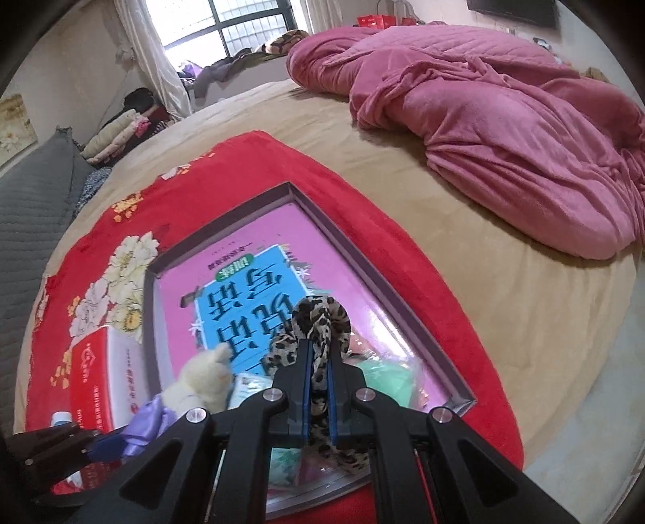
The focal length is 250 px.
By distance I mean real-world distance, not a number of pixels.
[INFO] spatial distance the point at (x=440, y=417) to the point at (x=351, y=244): 170 millimetres
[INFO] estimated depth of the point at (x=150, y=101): 1439 millimetres
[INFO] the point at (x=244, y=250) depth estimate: 281 millimetres
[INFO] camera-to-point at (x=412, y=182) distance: 308 millimetres
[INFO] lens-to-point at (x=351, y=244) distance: 216 millimetres
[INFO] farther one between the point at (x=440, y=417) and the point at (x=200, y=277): the point at (x=200, y=277)
